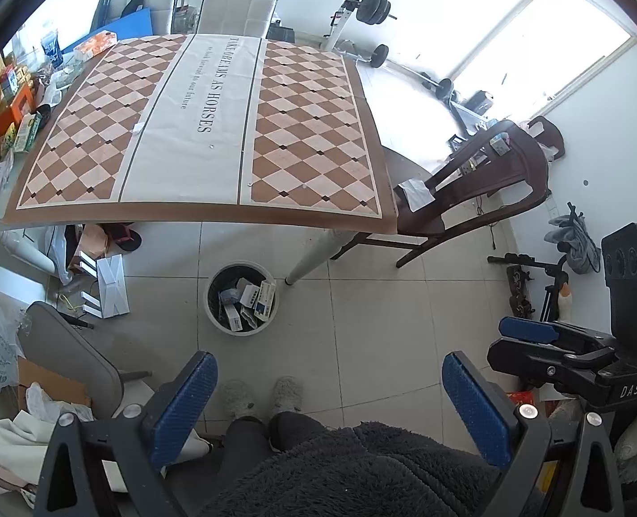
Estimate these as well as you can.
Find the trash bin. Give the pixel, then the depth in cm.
column 240, row 300, 85 centimeters
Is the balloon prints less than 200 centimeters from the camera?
Balloon prints not found.
